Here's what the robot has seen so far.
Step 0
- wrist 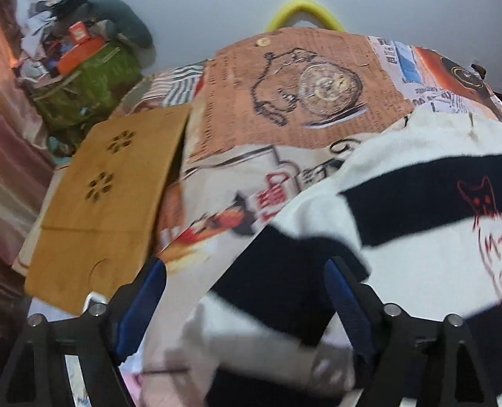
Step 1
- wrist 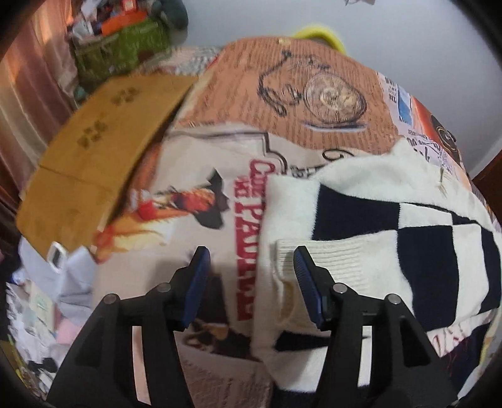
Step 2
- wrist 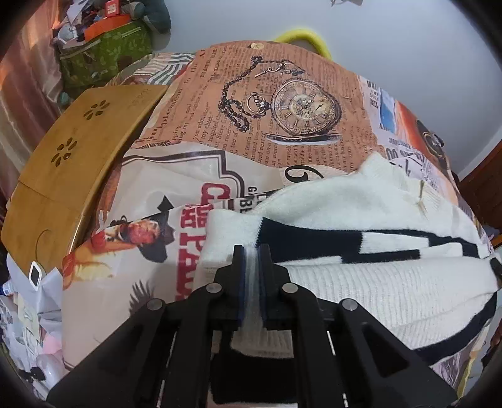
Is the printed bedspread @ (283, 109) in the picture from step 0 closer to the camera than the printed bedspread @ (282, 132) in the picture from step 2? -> Nope.
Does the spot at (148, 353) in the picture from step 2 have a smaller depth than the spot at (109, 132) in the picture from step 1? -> Yep.
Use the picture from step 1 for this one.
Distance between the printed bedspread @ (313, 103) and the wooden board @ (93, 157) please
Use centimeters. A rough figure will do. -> 43 centimetres.
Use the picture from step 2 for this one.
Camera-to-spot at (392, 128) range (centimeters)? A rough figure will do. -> 35 centimetres.
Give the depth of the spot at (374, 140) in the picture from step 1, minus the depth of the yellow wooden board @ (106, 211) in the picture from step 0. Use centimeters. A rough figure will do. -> -13 centimetres.
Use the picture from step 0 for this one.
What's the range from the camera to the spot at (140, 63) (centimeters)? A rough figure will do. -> 122 centimetres.
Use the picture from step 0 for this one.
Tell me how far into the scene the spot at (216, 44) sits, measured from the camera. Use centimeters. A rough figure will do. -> 114 centimetres.
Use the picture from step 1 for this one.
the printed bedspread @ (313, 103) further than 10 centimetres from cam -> Yep.
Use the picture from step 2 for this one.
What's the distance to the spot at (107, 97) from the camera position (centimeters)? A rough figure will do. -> 34 centimetres.
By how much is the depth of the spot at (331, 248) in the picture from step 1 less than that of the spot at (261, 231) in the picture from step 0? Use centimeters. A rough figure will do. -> 13 centimetres.
